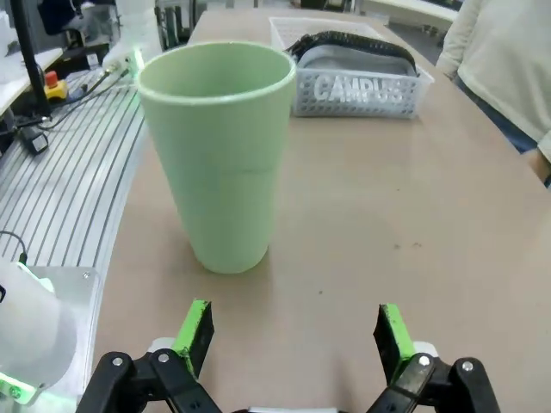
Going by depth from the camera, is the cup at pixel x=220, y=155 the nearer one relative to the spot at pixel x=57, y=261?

yes

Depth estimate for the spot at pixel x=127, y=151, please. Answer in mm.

approx. 576 mm

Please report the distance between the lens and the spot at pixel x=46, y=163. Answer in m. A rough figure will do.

approx. 0.55 m

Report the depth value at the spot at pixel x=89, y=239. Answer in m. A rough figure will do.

approx. 0.43 m

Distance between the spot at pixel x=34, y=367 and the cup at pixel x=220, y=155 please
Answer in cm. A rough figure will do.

approx. 33 cm

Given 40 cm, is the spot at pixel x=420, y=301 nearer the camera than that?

yes

